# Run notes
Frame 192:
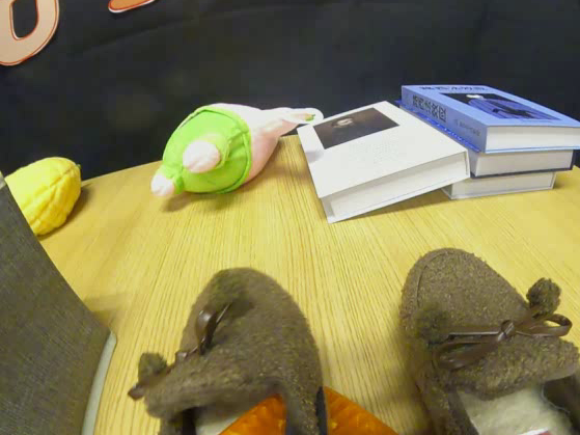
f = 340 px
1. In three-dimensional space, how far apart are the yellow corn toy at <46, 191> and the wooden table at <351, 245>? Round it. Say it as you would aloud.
forty-six centimetres
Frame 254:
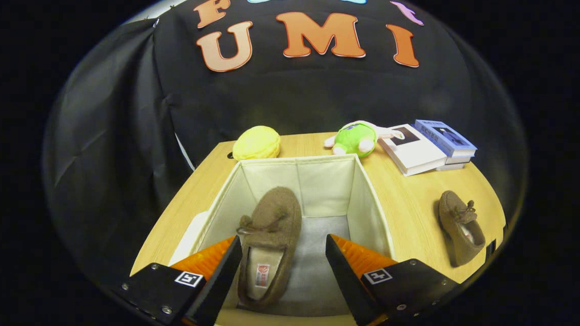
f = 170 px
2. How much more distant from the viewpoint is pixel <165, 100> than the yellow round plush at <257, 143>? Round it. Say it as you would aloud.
nineteen centimetres
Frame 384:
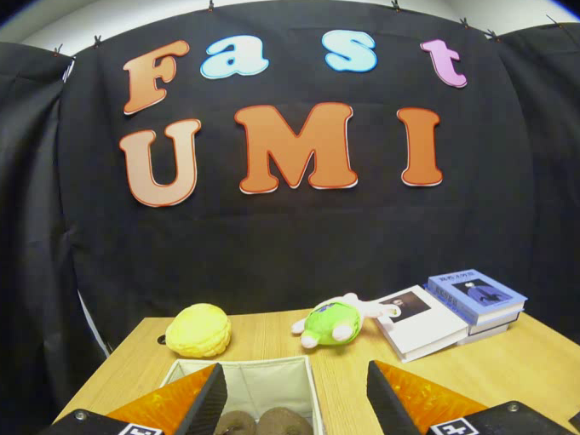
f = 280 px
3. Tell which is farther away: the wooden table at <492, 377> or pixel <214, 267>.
pixel <214, 267>
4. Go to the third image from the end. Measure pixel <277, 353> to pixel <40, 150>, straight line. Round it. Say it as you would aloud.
ninety centimetres
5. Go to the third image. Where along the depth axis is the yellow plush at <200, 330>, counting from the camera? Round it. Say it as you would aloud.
fifty-five centimetres
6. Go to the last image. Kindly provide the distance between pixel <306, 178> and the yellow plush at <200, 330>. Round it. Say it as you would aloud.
fifty-eight centimetres
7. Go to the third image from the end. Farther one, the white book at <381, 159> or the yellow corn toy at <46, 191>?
the yellow corn toy
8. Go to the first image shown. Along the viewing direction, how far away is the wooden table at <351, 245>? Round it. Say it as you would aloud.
thirty-two centimetres
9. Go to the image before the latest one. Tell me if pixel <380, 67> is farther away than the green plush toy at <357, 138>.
yes
